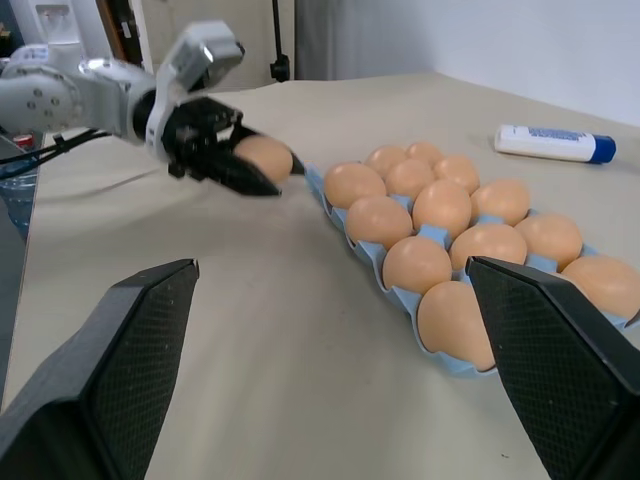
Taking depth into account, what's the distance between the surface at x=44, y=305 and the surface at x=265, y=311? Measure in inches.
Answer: 5.7 in
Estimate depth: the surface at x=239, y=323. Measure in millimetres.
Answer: 244 mm
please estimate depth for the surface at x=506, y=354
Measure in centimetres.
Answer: 8.5 cm
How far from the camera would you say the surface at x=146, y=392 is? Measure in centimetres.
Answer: 7.0 cm
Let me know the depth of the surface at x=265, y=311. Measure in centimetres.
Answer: 25.4 cm
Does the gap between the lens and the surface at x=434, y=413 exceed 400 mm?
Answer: no
